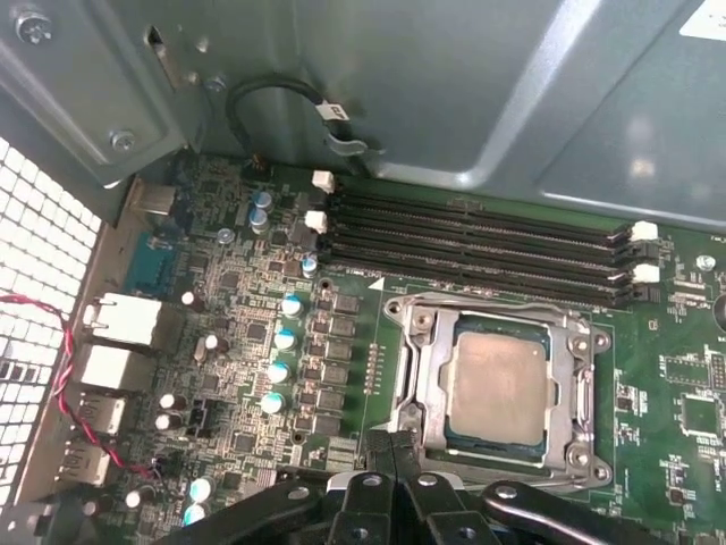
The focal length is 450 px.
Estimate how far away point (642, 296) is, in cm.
19.1
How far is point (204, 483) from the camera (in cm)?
17.1
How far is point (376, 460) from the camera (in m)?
0.133
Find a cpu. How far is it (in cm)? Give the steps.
Position in the image: (494, 385)
Endpoints: (490, 442), (503, 335)
Size in pixels = sqrt((503 - 490)^2 + (442 - 335)^2) = 108 px
Real size: about 4.4 cm
Depth = focal length * real size / size in pixels = 450 * 4.4 / 108 = 18.3 cm
